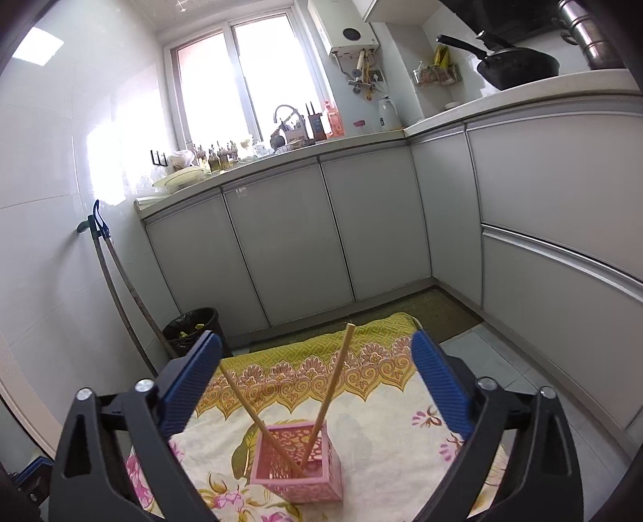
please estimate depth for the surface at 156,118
1108 millimeters

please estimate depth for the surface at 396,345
437 millimeters

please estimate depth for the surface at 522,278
519 millimeters

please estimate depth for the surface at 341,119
1355 millimeters

